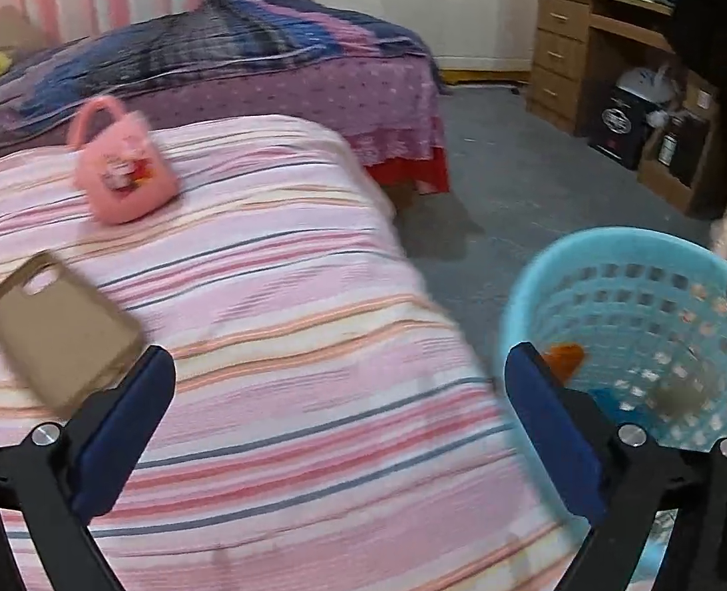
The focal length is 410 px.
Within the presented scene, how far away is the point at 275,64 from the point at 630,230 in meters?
0.753

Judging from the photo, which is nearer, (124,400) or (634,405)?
(124,400)

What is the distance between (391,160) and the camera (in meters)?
0.956

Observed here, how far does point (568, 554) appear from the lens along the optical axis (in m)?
0.125

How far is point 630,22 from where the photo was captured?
121.3 cm

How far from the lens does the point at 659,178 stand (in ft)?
4.260

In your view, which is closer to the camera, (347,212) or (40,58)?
(347,212)

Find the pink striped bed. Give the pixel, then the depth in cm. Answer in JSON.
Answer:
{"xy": [271, 312], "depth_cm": 21.2}

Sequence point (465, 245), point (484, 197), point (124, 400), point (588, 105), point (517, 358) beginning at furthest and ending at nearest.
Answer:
1. point (588, 105)
2. point (484, 197)
3. point (465, 245)
4. point (517, 358)
5. point (124, 400)

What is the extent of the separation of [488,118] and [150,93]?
1.630 metres

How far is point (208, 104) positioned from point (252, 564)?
835 millimetres

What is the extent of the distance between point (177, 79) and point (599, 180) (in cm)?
149.0

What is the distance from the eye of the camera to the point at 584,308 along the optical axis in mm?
289

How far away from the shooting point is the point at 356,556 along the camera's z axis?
128 millimetres

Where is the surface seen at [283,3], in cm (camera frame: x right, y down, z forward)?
(-35.7, -132.5, 151.7)

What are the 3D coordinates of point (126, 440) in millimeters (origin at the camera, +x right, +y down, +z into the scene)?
(-52, 35, 78)

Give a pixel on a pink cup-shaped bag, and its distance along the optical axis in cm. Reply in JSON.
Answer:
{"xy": [125, 172], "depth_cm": 24.7}

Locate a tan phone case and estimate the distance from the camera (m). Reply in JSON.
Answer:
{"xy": [65, 332], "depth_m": 0.197}

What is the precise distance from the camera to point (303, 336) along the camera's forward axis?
203 mm

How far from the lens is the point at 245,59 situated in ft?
2.391
